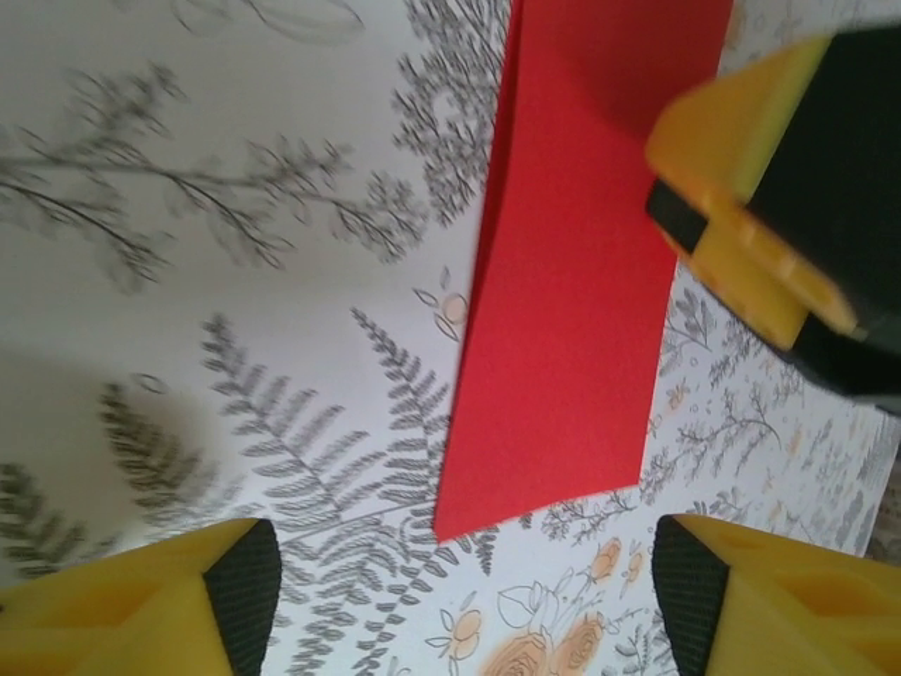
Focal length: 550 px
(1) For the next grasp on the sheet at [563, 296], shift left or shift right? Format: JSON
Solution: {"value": "right"}
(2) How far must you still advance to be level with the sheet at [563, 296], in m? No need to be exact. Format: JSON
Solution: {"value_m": 0.08}
